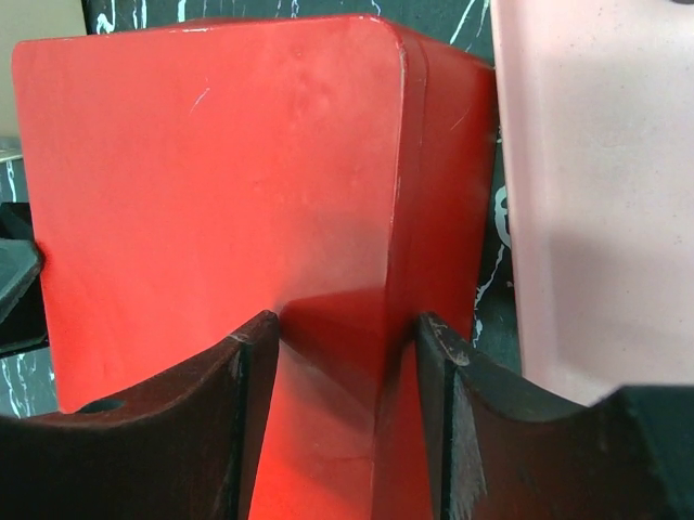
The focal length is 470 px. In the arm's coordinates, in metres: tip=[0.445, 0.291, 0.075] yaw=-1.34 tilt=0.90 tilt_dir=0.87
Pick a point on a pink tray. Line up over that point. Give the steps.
Pink tray: pixel (664, 94)
Spot straight below the gripper: (344, 320)
Gap right in the image: about 0.077 m
Gap up in the image: about 0.068 m
Image right, in the arm's axes = (cos(yaw), sin(yaw)) = (cos(-1.34), sin(-1.34)) = (0.229, -0.973)
Image up, in the arm's axes = (-sin(yaw), cos(yaw)) = (0.973, 0.229)
Move = gap right * image right + gap up * image up = 0.077 * (0.229, -0.973) + 0.068 * (0.973, 0.229) = (0.084, -0.059) m
Goal = tip + move = (0.445, 0.291) + (0.084, -0.059) = (0.529, 0.232) m
Distance to move = sqrt(0.084^2 + (-0.059)^2) = 0.103 m
Lined up before the move (within 0.02 m)? 0.103 >= 0.02, so no
